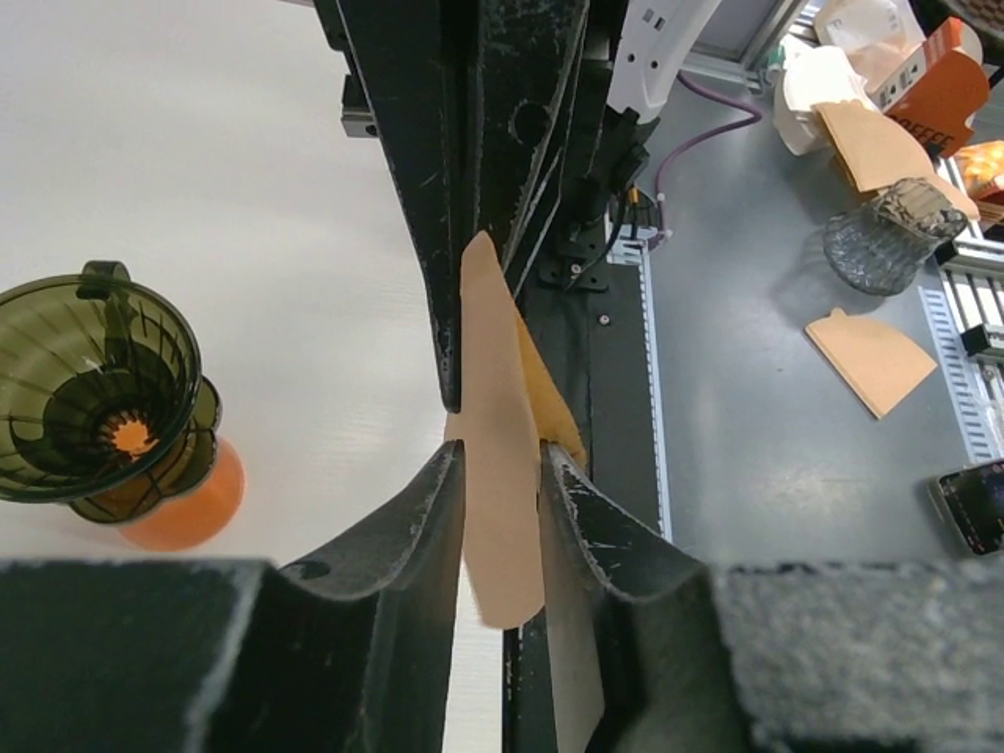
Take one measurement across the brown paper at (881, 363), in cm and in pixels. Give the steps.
Physical size: about 11.2 cm
Endpoints: (833, 311), (908, 393)
Apparent size = sqrt((908 - 833)^2 + (393 - 311)^2) = 111 px
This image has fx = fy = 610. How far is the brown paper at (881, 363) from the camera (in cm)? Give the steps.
Depth = focal length * physical size / apparent size = 610 * 11.2 / 111 = 61.5 cm
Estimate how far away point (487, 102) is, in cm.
13.3
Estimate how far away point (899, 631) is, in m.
0.03
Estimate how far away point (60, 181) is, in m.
0.52
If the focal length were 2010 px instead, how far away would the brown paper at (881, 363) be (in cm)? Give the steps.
Depth = focal length * physical size / apparent size = 2010 * 11.2 / 111 = 202.8 cm
